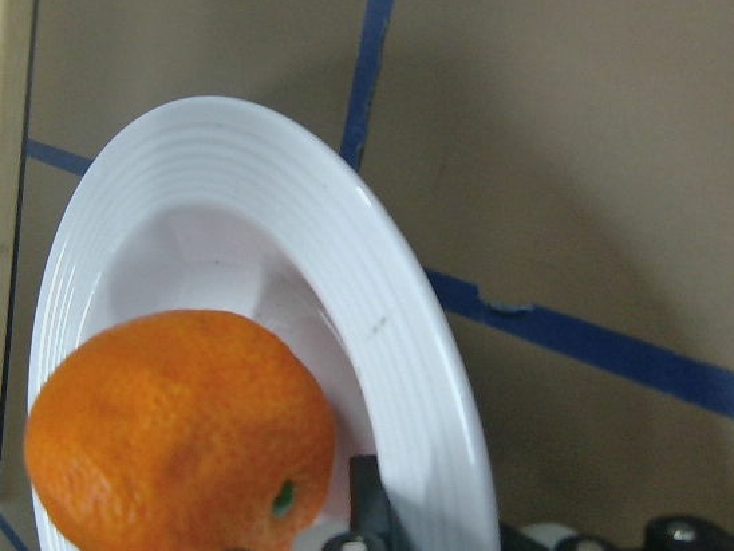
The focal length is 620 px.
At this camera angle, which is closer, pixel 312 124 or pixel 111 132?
pixel 312 124

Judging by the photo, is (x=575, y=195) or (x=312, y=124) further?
(x=312, y=124)

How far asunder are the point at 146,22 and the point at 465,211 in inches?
6.96

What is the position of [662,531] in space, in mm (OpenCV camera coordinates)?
(51, 45, 109)

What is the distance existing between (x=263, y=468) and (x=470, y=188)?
3.62 inches

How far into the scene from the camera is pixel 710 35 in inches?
5.29

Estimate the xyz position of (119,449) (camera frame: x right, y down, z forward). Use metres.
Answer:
(-0.058, 0.041, 0.143)

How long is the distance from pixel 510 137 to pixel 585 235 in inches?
1.28

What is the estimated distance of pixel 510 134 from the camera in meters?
0.164

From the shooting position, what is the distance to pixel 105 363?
0.159 metres

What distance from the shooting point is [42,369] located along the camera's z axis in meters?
0.239

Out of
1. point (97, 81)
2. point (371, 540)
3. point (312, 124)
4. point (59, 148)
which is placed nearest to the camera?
point (371, 540)

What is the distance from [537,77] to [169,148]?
0.100 metres

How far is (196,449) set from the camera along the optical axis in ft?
0.474

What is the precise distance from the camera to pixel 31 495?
0.358 meters

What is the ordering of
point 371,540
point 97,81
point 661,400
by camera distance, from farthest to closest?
point 97,81 → point 661,400 → point 371,540

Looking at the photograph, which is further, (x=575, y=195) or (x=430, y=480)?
(x=575, y=195)

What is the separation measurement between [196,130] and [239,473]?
88 millimetres

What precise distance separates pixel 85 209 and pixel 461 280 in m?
0.127

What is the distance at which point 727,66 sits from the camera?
133 mm

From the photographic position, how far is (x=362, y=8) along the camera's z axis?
191mm

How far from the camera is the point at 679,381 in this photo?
0.468ft

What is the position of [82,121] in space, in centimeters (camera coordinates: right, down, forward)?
(-14.1, -7.6, 30.1)
